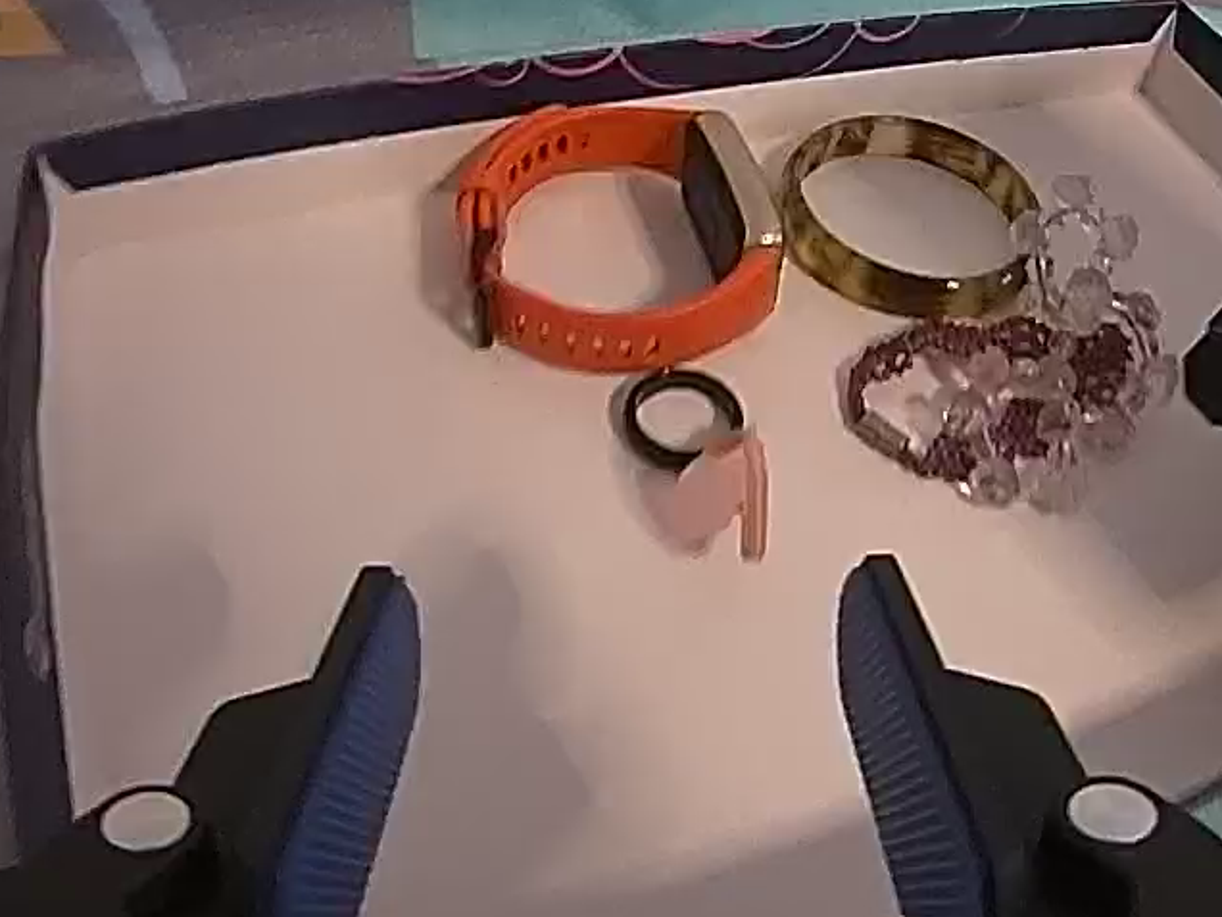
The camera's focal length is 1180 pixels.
<question>Which way, closer to the camera or farther from it, must the white tray located at 629,819 be carried to arrive at the orange smartwatch located at 704,152? Answer in JSON.</question>
<answer>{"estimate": "farther"}</answer>
<question>which way does the orange smartwatch located at 704,152 move in the image to get to the white tray located at 629,819, up or down? Answer in JSON.</question>
<answer>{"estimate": "down"}</answer>
<question>Quick check: is the orange smartwatch located at 704,152 narrow enough for fingers that open to 10 cm? Answer in JSON.</question>
<answer>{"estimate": true}</answer>
